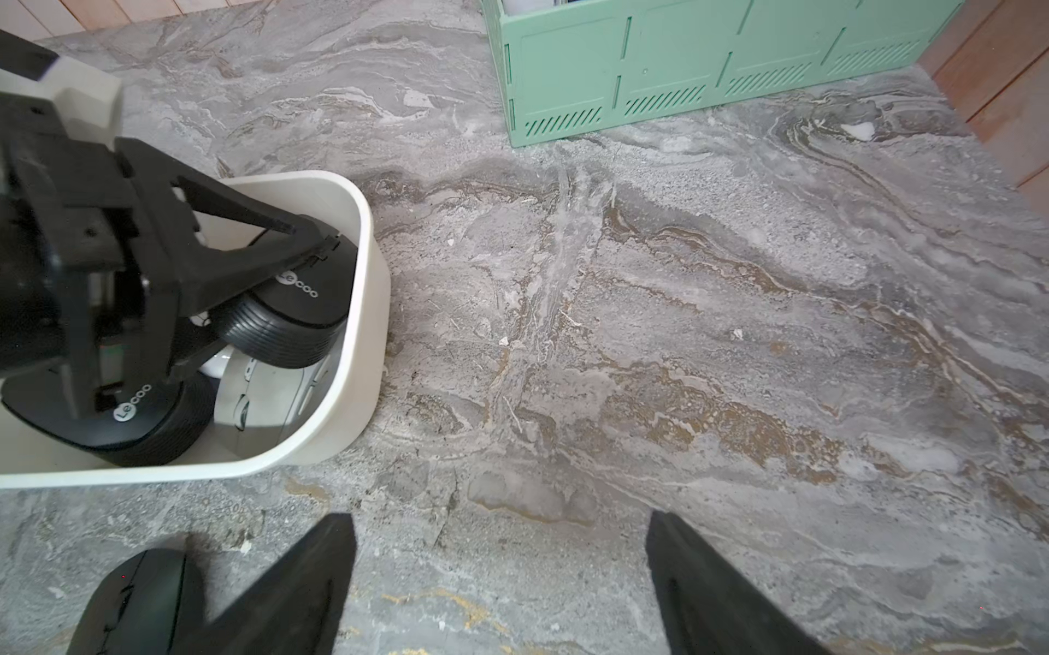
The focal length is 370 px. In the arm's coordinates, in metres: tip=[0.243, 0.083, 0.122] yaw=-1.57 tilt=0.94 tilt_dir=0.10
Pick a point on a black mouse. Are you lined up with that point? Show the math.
Black mouse: at (143, 610)
Spot straight below the gripper: (534, 526)
Gap right in the picture ≈ -0.192 m
Gap up in the picture ≈ -0.036 m
Picture right, in the arm's axes = (cos(yaw), sin(yaw)) = (cos(-1.57), sin(-1.57)) = (0.001, -1.000)
Picture up, in the arm's axes = (-sin(yaw), cos(yaw)) = (1.000, 0.001)
Move = gap right × picture right + gap up × picture up = -0.192 × (0.001, -1.000) + (-0.036) × (1.000, 0.001) = (-0.036, 0.192) m
New position = tip + move = (0.243, 0.083) + (-0.036, 0.192) = (0.207, 0.275) m
Length of the move = √((-0.036)² + 0.192²) = 0.195 m
Lined up (within 0.02 m)? 0.195 ≥ 0.02, so no
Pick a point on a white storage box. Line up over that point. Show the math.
White storage box: at (322, 433)
Spot straight below the gripper: (534, 526)
Gap right in the picture ≈ -0.094 m
Gap up in the picture ≈ 0.036 m
Picture right, in the arm's axes = (cos(yaw), sin(yaw)) = (cos(-1.57), sin(-1.57)) = (0.001, -1.000)
Picture up, in the arm's axes = (-sin(yaw), cos(yaw)) = (1.000, 0.001)
Move = gap right × picture right + gap up × picture up = -0.094 × (0.001, -1.000) + 0.036 × (1.000, 0.001) = (0.036, 0.094) m
New position = tip + move = (0.243, 0.083) + (0.036, 0.094) = (0.279, 0.177) m
Length of the move = √(0.036² + 0.094²) = 0.101 m
Lined up already (within 0.02 m)? 0.101 ≥ 0.02, so no
